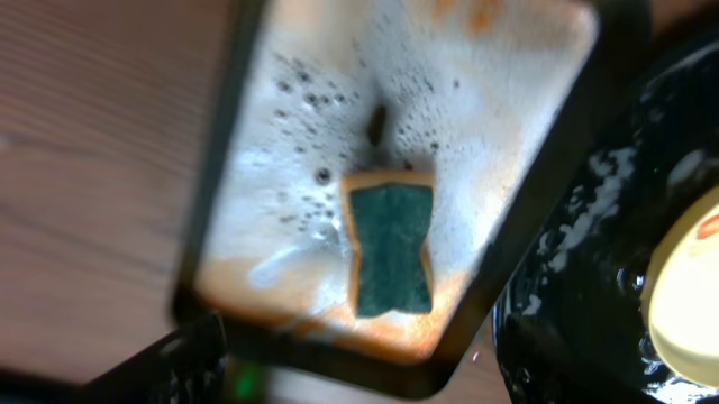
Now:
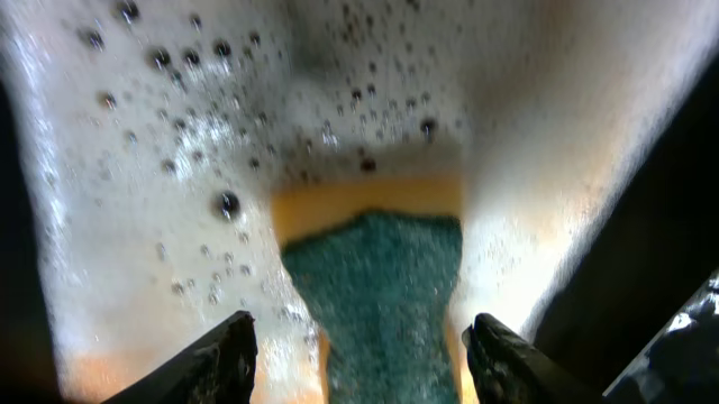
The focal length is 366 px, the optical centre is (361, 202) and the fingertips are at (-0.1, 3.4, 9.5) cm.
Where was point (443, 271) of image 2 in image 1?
[424, 214]
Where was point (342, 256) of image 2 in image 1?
[374, 203]
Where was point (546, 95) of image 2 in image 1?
[486, 136]
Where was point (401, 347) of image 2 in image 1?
[399, 262]
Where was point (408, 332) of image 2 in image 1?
[403, 253]
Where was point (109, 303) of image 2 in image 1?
[243, 226]
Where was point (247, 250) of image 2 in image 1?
[329, 203]
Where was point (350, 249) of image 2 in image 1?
[379, 199]
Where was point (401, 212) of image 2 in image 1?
[405, 183]
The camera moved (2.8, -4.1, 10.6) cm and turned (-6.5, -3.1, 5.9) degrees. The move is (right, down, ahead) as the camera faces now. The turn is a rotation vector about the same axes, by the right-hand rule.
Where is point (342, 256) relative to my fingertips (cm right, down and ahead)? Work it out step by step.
In image 1: (374, 203)
Lens distortion: small
With the camera's turn undone = (374, 203) rotated by (6.5, 3.1, -5.9) degrees = (392, 159)
Shift in y = 159 - 256 = -97 px
Pixels from centre = 159 - 202 = -43 px
Depth = (focal length * move down - pixels from centre * move ahead) / shift = (366 * (-4.1) - (-43) * 10.6) / (-97) = (-1500.6 - (-455.8)) / (-97) = -1044.8 / (-97) = 10.8 cm
Right of the camera = (x - centre x) * depth / focal length = (342 - 361) * 10.8 / 366 = -0.6 cm
Down from the camera = (y - centre y) * depth / focal length = (256 - 202) * 10.8 / 366 = 1.6 cm
From the fingertips = (right, down, depth) - fingertips = (-0.6, 1.6, 10.8) - (-0.1, 3.4, 9.5) = (-0.5, -1.8, 1.3) cm
Between the fingers? no
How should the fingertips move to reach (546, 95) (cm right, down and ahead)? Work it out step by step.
In image 1: (486, 136)
Lens distortion: too large to triangulate
Depth by eye ~ 9.9 cm
Right of the camera = (x - centre x) * depth / focal length = (546 - 361) * 9.9 / 366 = 5.0 cm
Down from the camera = (y - centre y) * depth / focal length = (95 - 202) * 9.9 / 366 = -2.9 cm
From the fingertips = (right, down, depth) - fingertips = (5.0, -2.9, 9.9) - (-0.1, 3.4, 9.5) = (5.1, -6.3, 0.4) cm
Between the fingers? no
